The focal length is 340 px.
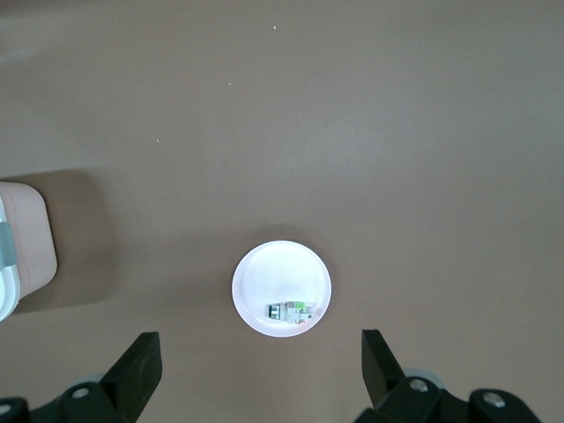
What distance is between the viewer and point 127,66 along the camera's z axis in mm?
616

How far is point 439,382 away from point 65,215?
792 millimetres

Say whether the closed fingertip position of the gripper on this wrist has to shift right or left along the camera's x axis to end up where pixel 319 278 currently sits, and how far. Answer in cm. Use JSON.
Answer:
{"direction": "right", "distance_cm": 7.7}

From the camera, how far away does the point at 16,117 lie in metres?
0.624

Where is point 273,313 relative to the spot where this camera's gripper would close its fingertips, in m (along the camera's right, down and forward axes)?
(-0.009, 0.126, 0.468)

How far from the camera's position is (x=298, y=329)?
0.641 meters

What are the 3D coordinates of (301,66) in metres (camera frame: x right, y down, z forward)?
(0.032, -0.265, 0.615)

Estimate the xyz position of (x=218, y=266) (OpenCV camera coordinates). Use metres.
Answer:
(-0.125, 0.102, 0.648)

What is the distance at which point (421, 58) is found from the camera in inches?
24.15

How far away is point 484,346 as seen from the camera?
661 mm

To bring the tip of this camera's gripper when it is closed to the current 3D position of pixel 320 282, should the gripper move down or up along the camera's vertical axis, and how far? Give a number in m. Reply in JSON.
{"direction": "down", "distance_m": 0.072}

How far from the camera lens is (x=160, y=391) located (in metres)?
0.671

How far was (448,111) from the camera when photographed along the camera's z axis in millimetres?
622

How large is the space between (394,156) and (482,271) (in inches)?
11.03

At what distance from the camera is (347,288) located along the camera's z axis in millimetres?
651

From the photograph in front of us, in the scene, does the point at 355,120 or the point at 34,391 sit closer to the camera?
the point at 355,120

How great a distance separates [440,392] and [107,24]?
0.740m

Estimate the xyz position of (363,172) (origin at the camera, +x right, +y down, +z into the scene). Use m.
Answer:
(0.147, -0.075, 0.632)

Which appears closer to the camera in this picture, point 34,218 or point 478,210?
point 34,218

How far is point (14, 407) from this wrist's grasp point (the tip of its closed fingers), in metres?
0.094

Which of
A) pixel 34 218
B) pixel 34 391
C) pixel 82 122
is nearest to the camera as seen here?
pixel 34 218

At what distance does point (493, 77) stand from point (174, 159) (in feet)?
1.978

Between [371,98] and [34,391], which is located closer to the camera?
[371,98]

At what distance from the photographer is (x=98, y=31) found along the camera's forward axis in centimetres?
61.1

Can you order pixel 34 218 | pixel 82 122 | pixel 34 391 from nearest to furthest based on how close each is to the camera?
pixel 34 218, pixel 82 122, pixel 34 391

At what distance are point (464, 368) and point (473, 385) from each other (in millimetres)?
40

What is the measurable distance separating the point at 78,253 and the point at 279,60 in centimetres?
52.3
